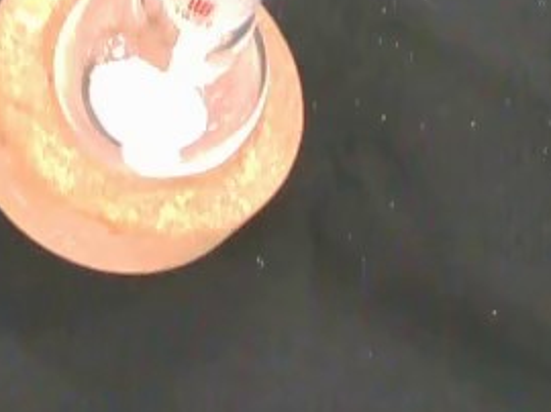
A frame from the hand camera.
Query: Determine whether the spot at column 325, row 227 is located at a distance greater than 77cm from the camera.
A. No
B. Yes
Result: A
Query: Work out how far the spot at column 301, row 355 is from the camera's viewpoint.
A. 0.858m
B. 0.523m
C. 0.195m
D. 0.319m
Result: D
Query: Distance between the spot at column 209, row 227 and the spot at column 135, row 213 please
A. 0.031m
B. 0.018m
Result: B
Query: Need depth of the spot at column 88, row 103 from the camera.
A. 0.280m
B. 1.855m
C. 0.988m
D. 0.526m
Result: A
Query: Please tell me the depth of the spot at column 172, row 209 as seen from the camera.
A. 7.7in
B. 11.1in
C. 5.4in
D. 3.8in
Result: B
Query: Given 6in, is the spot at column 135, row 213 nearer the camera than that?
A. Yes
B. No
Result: B
